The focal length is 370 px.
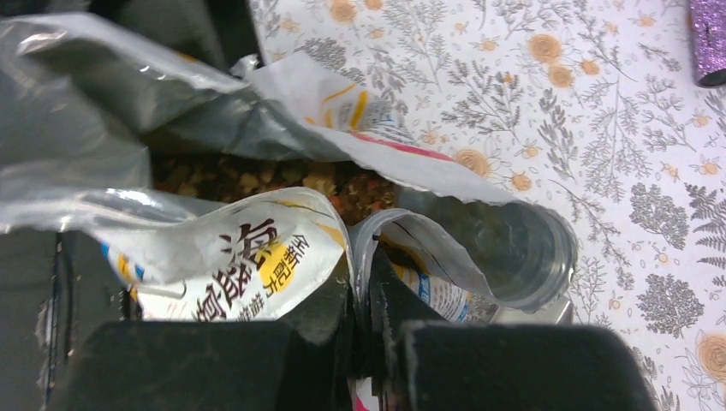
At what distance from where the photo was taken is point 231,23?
0.805 feet

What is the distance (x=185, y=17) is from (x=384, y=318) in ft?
0.512

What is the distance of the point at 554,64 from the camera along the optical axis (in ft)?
1.399

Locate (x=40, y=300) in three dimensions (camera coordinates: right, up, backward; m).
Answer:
(-0.299, -0.083, -0.336)

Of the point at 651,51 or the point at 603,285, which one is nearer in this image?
the point at 603,285

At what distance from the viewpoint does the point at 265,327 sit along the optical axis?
0.113ft

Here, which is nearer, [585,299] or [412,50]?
[585,299]

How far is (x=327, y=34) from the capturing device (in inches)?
16.93

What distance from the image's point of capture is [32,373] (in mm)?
319

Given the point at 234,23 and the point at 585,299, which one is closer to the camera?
the point at 234,23

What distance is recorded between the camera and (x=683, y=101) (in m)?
0.417

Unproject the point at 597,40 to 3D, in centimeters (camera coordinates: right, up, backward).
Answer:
(27.6, 20.2, -43.8)

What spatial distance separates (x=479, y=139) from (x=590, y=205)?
0.431 ft

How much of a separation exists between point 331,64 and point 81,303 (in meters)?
0.346

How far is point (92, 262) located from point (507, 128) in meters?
0.440

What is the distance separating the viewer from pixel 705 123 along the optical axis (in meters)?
0.410

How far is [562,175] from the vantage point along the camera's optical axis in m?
0.388
